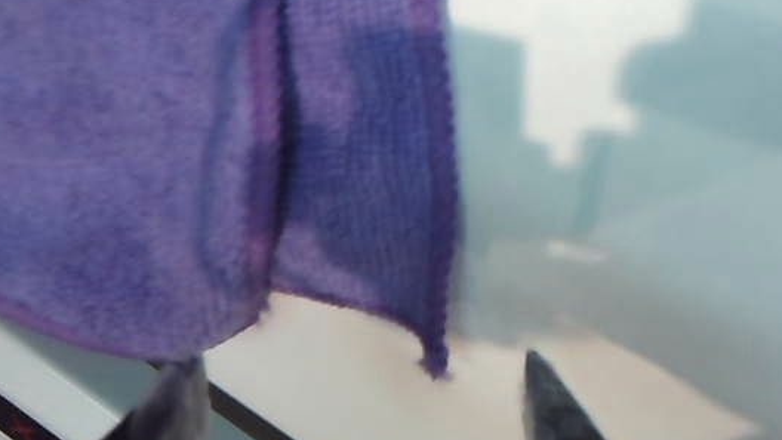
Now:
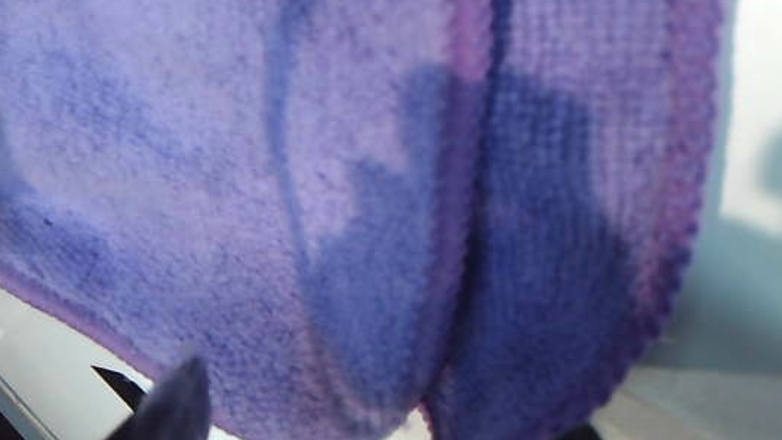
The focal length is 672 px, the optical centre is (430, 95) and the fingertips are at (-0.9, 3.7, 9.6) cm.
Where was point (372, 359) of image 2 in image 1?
[212, 240]
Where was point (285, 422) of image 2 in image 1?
[142, 323]
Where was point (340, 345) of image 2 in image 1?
[185, 240]
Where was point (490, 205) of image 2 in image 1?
[297, 88]
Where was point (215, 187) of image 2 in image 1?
[60, 127]
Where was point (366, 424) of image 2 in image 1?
[214, 304]
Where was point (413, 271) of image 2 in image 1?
[239, 156]
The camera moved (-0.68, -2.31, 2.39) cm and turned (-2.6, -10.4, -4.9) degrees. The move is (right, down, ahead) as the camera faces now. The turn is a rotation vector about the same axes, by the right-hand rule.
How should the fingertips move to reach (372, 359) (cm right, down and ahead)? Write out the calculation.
Same point in image 1: (212, 240)
Lens distortion: small
Without the rotation = (212, 240) rotated by (2.6, 10.4, 4.9) degrees = (332, 190)
Parallax in y = 190 − 359 = -169 px
Pixels from centre = 190 − 95 = 95 px
Depth = (focal length × move down − pixels from centre × move ahead) ÷ parallax = (672 × (-2.31) − 95 × 2.39) ÷ (-169) = (-1552.32 − 227.05) ÷ (-169) = -1779.37 ÷ (-169) = 10.5 cm
Right of the camera = (x − centre x) × depth ÷ focal length = (372 − 430) × 10.5 ÷ 672 = -0.9 cm
Down from the camera = (y − centre y) × depth ÷ focal length = (359 − 95) × 10.5 ÷ 672 = 4.1 cm
Offset = (right, down, depth) − fingertips = (-0.9, 4.1, 10.5) − (-0.9, 3.7, 9.6) = (0.0, 0.4, 0.9) cm
Would closing now pinch that exact spot? maybe
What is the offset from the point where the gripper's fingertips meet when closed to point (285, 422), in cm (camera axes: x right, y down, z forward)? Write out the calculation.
Same point in image 1: (142, 323)
Lens distortion: small
Without the rotation = (142, 323) rotated by (2.6, 10.4, 4.9) degrees = (264, 259)
Parallax in y = 259 − 422 = -163 px
Pixels from centre = 259 − 95 = 164 px
Depth = (focal length × move down − pixels from centre × move ahead) ÷ parallax = (672 × (-2.31) − 164 × 2.39) ÷ (-163) = (-1552.32 − 391.96) ÷ (-163) = -1944.28 ÷ (-163) = 11.9 cm
Right of the camera = (x − centre x) × depth ÷ focal length = (285 − 430) × 11.9 ÷ 672 = -2.6 cm
Down from the camera = (y − centre y) × depth ÷ focal length = (422 − 95) × 11.9 ÷ 672 = 5.8 cm
Offset = (right, down, depth) − fingertips = (-2.6, 5.8, 11.9) − (-0.9, 3.7, 9.6) = (-1.7, 2.1, 2.3) cm
Would closing now pinch that exact spot? no
